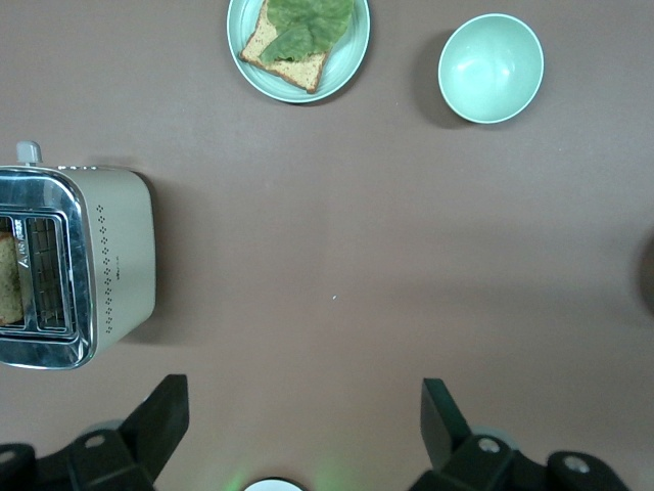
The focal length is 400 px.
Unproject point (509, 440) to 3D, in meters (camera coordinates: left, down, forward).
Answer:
(-0.305, 0.324, 0.669)

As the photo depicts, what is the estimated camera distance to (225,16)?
0.57 metres

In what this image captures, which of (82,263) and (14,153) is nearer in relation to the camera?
(82,263)

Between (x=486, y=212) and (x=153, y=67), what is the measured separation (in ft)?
1.79

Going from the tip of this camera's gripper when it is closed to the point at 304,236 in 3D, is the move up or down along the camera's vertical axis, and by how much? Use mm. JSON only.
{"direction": "up", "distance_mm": 83}

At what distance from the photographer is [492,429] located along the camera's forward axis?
66.6cm

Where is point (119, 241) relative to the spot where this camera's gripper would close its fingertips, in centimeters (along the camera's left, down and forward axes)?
(26.8, -7.3, 35.5)

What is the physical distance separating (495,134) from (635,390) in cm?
47.7

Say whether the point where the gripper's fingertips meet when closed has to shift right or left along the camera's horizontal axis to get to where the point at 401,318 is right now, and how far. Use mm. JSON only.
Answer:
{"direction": "right", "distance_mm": 124}

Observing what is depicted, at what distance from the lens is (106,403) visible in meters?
0.69

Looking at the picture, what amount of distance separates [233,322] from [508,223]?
1.519ft

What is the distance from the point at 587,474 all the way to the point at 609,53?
0.66 metres

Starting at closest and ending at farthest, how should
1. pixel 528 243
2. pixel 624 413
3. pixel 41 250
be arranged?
pixel 41 250, pixel 528 243, pixel 624 413

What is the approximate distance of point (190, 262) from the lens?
0.64m

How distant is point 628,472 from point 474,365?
0.33 meters

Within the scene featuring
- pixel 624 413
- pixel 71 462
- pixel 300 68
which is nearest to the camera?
pixel 71 462

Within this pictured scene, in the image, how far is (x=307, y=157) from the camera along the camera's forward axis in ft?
1.96

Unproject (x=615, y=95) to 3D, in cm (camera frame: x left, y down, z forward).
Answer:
(-40.8, -22.0, 56.1)

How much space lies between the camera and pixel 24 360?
0.49 meters

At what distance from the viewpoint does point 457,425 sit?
0.381ft

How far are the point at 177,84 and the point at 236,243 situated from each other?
0.25 m

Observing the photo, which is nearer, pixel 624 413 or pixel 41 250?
pixel 41 250

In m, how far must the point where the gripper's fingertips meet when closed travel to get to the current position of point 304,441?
0.59

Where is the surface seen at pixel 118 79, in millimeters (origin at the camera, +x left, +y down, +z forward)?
(319, -256, 590)

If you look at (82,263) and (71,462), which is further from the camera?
(82,263)

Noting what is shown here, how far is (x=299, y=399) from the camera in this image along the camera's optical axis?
0.67m

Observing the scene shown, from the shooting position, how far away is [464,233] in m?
0.61
